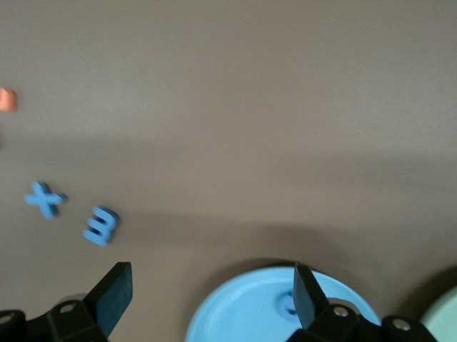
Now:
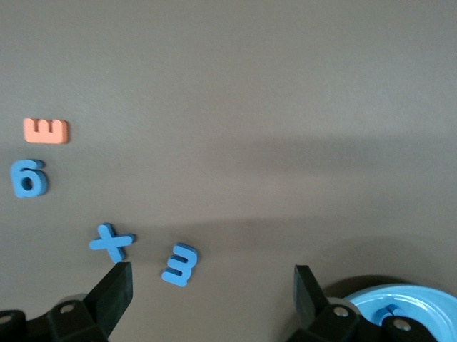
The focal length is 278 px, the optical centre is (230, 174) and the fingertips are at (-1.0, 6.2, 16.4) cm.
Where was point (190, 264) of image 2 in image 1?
[109, 226]
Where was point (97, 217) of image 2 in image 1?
[34, 176]
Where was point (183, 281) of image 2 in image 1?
[102, 240]
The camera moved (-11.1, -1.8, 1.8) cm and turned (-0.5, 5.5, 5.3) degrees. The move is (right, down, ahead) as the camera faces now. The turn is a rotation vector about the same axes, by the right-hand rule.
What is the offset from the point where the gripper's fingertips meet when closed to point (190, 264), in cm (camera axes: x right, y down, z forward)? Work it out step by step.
In image 1: (109, 226)
Lens distortion: small
With the camera's turn undone = (109, 226) rotated by (0.5, -5.5, -5.3) degrees = (82, 239)
Disparity in x = 82 - 190 = -108 px
Pixels from centre = 82 - 230 = -148 px
Depth = (focal length * move right - pixels from centre * move ahead) / disparity = (278 * (-11.1) - (-148) * 1.8) / (-108) = (-3085.8 - (-266.4)) / (-108) = -2819.4 / (-108) = 26.1 cm
Right of the camera = (x - centre x) * depth / focal length = (190 - 230) * 26.1 / 278 = -3.8 cm
Down from the camera = (y - centre y) * depth / focal length = (264 - 174) * 26.1 / 278 = 8.4 cm
From the fingertips = (right, down, depth) - fingertips = (-3.8, 8.4, 26.1) - (-1.0, 6.2, 16.4) = (-2.8, 2.2, 9.7) cm
Between the fingers? no
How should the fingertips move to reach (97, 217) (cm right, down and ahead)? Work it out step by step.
In image 1: (34, 176)
Lens distortion: small
With the camera's turn undone = (34, 176) rotated by (0.5, -5.5, -5.3) degrees = (-8, 194)
Disparity in x = -8 - 97 = -105 px
Pixels from centre = -8 - 230 = -238 px
Depth = (focal length * move right - pixels from centre * move ahead) / disparity = (278 * (-11.1) - (-238) * 1.8) / (-105) = (-3085.8 - (-428.4)) / (-105) = -2657.4 / (-105) = 25.3 cm
Right of the camera = (x - centre x) * depth / focal length = (97 - 230) * 25.3 / 278 = -12.1 cm
Down from the camera = (y - centre y) * depth / focal length = (217 - 174) * 25.3 / 278 = 3.9 cm
From the fingertips = (right, down, depth) - fingertips = (-12.1, 3.9, 25.3) - (-1.0, 6.2, 16.4) = (-11.1, -2.3, 8.9) cm
Between the fingers? no
